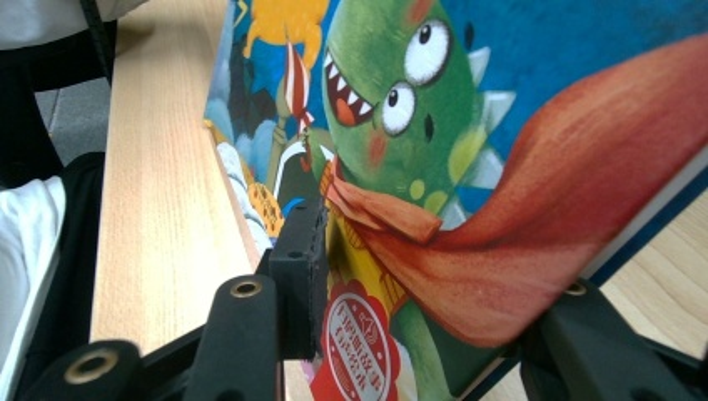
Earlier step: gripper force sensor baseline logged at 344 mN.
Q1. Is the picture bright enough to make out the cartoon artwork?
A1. Yes, it's lit well enough that the artwork shows clearly.

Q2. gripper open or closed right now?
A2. The gripper looks partly open, with its fingers apart on either side of the illustrated book.

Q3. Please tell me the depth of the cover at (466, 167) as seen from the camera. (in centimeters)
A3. 6.8

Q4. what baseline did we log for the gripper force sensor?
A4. 344 mN

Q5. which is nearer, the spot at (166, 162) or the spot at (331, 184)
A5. spot at (331, 184)

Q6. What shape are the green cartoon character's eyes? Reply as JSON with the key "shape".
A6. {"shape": "round"}

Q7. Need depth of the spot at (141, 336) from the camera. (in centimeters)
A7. 15.0

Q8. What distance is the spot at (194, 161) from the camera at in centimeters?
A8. 21.7

